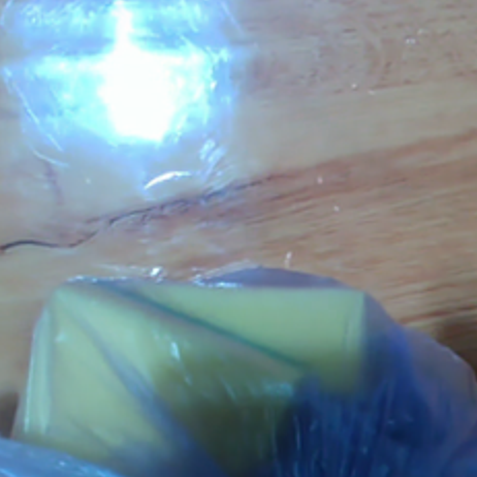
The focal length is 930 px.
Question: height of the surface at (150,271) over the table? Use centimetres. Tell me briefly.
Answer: It's 0.0 cm up.

